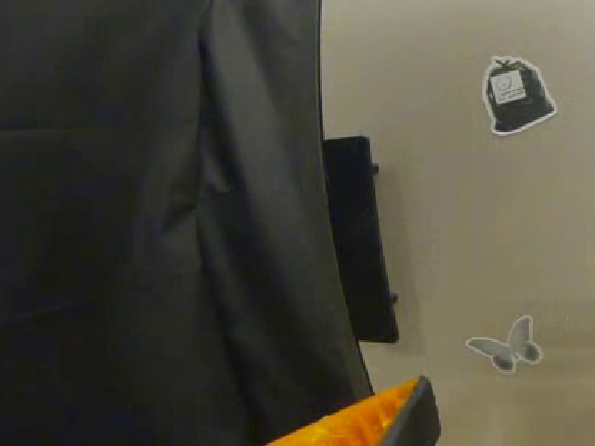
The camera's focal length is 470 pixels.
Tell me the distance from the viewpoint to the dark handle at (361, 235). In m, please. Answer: Roughly 0.309 m from the viewpoint.
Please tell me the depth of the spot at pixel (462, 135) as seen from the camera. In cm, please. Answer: 26.4 cm from the camera.
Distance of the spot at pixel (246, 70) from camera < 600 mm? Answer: nope
